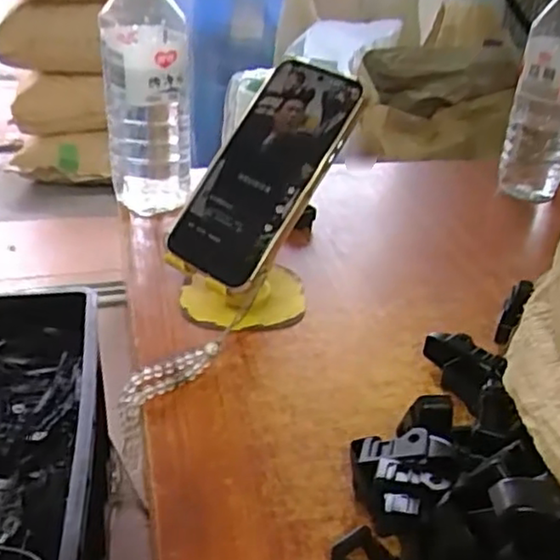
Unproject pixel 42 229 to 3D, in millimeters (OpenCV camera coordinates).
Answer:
(-625, -135, 1823)

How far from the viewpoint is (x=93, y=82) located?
6.367 ft

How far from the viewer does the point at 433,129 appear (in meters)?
1.032

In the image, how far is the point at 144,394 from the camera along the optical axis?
0.410 metres

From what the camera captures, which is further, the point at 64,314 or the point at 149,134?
the point at 64,314

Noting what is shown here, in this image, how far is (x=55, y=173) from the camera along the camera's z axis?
2043 millimetres

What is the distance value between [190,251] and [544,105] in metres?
0.411

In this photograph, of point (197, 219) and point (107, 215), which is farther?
point (107, 215)

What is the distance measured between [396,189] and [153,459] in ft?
1.479

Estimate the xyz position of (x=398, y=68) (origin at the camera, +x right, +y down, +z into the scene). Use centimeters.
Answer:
(18.5, -33.1, 104.8)

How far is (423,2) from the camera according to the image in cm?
165.0

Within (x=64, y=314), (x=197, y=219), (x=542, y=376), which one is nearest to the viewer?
(x=542, y=376)

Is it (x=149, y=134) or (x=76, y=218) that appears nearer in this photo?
(x=149, y=134)

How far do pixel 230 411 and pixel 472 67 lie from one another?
2.772 ft

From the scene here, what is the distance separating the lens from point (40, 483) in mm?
780

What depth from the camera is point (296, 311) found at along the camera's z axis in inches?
19.69

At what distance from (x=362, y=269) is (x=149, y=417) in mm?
240

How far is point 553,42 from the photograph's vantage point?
2.117 ft

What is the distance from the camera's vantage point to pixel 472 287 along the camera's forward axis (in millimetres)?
546

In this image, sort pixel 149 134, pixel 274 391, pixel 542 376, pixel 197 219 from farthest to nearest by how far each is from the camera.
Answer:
pixel 149 134 → pixel 197 219 → pixel 274 391 → pixel 542 376

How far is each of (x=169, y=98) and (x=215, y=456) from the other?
12.68 inches

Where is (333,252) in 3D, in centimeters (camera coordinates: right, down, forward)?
(4.7, -2.4, 58.5)

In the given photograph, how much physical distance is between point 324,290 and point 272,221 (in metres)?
0.105
